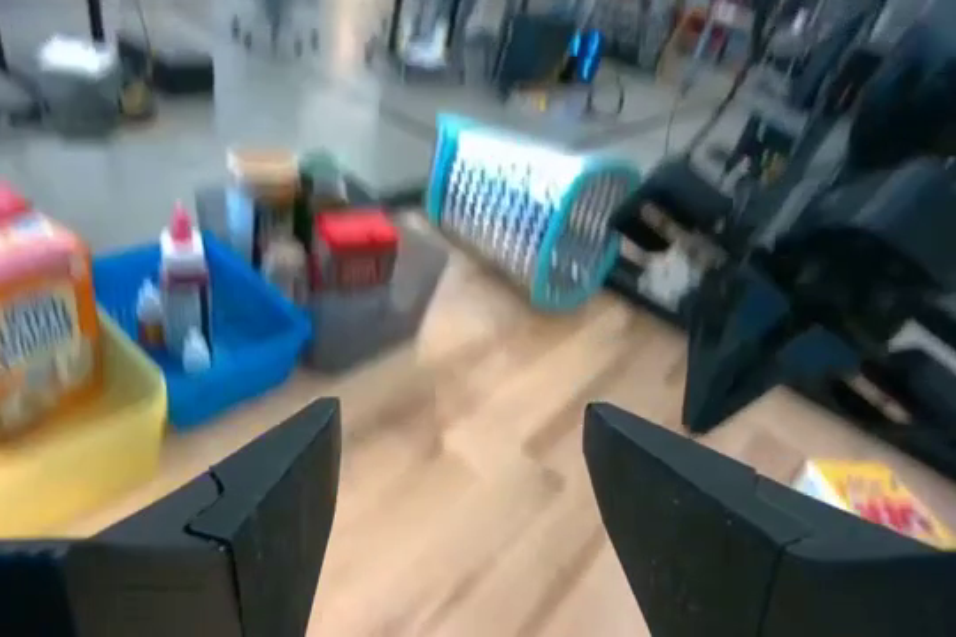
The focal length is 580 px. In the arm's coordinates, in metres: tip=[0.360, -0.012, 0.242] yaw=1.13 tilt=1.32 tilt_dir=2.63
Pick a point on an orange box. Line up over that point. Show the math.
Orange box: pixel (0, 282)
Spot straight below the gripper: below the picture
Error right in the picture ≈ -0.194 m
Error up in the picture ≈ 0.172 m
Picture right, in the arm's axes = (cos(yaw), sin(yaw)) = (cos(1.13), sin(1.13)) = (0.427, 0.904)
Picture up, in the arm's axes = (-sin(yaw), cos(yaw)) = (-0.904, 0.427)
Move = error right · picture right + error up · picture up = -0.194 · (0.427, 0.904) + 0.172 · (-0.904, 0.427) = (-0.238, -0.102) m
New position = tip + move = (0.360, -0.012) + (-0.238, -0.102) = (0.122, -0.114) m
Distance to move = √((-0.238)² + (-0.102)²) = 0.259 m
Lined up to begin with (within 0.02 m)? 0.259 ≥ 0.02, so no
